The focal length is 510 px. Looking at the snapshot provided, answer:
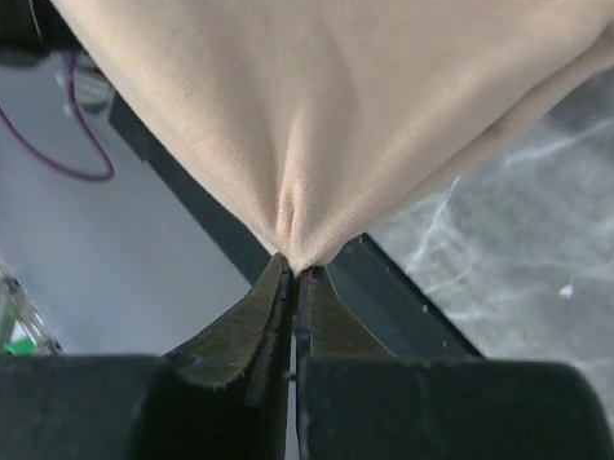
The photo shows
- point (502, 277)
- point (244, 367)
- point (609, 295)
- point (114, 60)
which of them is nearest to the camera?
point (244, 367)

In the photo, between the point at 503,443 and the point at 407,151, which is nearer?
the point at 503,443

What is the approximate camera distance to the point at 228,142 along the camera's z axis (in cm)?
14.2

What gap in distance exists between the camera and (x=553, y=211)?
28.4 centimetres

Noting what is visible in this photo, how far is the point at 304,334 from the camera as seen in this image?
8.7 centimetres

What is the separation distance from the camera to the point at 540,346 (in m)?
0.312

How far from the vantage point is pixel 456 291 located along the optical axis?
0.336 meters

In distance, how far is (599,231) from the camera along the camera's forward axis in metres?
0.273

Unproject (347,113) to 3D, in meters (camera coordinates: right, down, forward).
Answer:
(0.013, -0.037, 0.158)

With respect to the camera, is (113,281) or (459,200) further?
(113,281)

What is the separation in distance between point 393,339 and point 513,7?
9.43 inches

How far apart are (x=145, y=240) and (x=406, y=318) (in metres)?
0.293

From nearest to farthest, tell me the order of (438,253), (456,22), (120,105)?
(456,22) → (438,253) → (120,105)

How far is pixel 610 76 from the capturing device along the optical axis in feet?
0.813

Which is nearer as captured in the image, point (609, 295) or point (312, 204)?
point (312, 204)

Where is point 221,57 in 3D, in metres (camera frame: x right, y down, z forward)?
(-0.027, -0.054, 0.157)

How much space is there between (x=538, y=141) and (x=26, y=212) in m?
0.647

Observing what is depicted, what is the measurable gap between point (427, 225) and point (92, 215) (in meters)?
0.405

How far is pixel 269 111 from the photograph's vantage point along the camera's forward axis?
0.152 m

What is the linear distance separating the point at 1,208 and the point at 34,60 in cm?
39.6

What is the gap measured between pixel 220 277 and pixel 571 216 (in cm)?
30.2

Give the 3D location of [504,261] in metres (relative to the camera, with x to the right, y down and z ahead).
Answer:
(0.121, 0.019, 0.310)

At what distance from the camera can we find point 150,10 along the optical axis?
15.9cm
